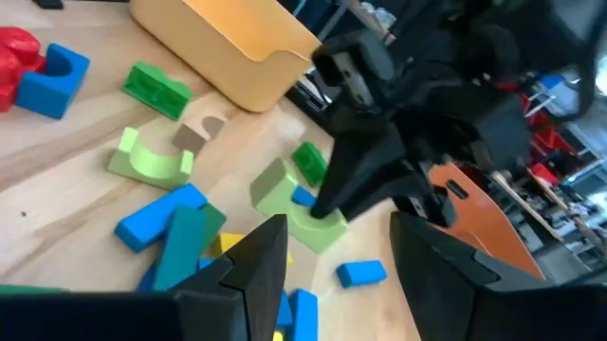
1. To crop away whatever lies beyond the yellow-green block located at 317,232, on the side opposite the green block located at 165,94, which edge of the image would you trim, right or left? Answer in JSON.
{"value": "right"}
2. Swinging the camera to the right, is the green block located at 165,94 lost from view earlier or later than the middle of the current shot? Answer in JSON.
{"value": "earlier"}
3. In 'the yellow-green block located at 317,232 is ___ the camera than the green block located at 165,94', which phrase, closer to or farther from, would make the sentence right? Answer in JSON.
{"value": "closer to"}
